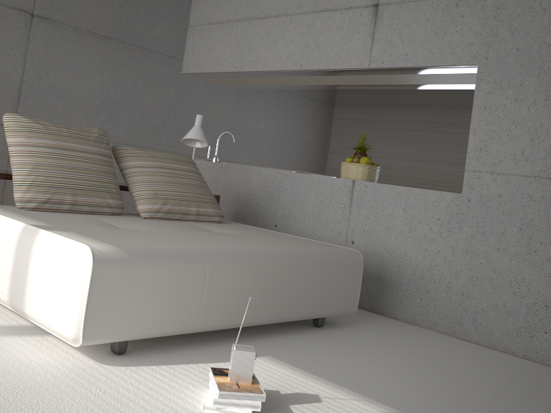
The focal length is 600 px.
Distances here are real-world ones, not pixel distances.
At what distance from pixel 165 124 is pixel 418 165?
3.93 meters

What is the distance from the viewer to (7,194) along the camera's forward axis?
20.6 feet

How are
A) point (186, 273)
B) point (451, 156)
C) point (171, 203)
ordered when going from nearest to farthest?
point (186, 273) < point (171, 203) < point (451, 156)

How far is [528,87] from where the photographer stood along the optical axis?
412cm

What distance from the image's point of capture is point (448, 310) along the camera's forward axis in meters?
4.44

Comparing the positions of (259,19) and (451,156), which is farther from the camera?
(451,156)

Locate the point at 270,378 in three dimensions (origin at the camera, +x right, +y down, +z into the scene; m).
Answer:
(-0.03, 0.80, 2.90)

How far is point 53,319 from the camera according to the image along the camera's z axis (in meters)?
2.74

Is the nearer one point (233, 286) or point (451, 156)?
point (233, 286)

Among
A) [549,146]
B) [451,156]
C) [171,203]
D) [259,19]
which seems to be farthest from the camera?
[451,156]

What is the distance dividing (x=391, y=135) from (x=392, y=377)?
6.72 metres

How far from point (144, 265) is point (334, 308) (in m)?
1.60

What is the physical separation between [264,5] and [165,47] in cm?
210

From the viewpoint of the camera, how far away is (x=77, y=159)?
3.97 metres

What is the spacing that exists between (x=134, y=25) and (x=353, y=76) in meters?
3.13

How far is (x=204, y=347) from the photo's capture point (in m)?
3.23

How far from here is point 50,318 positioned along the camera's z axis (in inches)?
109

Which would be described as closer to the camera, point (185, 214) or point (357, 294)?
point (357, 294)

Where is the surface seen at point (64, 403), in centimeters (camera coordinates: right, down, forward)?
(-78, 72, 227)

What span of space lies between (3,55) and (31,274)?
3.99m

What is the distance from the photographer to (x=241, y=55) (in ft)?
19.7

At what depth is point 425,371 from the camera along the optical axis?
135 inches

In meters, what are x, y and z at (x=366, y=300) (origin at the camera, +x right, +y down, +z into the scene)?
(0.72, 0.74, 4.89)
